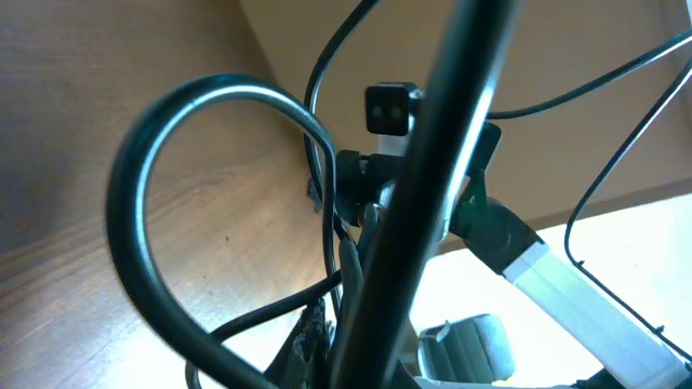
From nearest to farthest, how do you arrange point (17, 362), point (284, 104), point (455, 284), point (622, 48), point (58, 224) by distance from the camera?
point (284, 104) < point (17, 362) < point (58, 224) < point (622, 48) < point (455, 284)

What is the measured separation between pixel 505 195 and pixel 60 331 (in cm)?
83.9

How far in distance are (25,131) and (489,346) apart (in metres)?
2.894

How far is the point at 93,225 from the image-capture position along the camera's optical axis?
0.325 metres

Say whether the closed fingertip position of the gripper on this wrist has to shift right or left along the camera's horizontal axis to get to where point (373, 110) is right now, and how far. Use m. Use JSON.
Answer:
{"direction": "right", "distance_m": 0.025}

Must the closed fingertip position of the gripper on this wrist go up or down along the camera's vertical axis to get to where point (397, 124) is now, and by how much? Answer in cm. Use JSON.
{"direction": "up", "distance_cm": 9.6}

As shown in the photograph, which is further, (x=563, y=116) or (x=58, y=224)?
(x=563, y=116)

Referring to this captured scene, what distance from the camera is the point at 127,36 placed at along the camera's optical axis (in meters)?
0.450

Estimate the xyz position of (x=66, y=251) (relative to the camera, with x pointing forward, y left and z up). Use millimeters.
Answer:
(296, 239, -48)

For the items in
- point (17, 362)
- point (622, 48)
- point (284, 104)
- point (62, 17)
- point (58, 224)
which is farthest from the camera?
point (622, 48)

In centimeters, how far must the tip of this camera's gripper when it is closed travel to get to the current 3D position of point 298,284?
55.0

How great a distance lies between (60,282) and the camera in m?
0.284

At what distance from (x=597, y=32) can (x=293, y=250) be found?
0.733 meters

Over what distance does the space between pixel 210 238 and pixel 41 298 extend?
0.660 feet

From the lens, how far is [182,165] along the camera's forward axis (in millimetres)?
461

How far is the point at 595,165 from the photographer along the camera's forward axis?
0.769m

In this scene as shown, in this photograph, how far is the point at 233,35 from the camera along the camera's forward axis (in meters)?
0.731

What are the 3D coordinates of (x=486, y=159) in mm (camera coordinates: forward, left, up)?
(361, -143, 37)

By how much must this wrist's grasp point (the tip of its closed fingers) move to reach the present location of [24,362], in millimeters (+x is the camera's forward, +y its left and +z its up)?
(152, 228, -85)

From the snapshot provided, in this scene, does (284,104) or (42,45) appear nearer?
(284,104)

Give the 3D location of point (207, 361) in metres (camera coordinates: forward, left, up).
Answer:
(0.062, 0.025, -0.030)

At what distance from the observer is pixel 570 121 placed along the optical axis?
75.3cm

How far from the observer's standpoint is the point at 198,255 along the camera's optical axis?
17.01 inches

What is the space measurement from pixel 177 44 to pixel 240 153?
0.193 meters

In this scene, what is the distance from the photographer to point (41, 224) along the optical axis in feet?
0.940

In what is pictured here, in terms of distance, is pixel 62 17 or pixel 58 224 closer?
pixel 58 224

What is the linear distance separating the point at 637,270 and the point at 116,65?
2665 mm
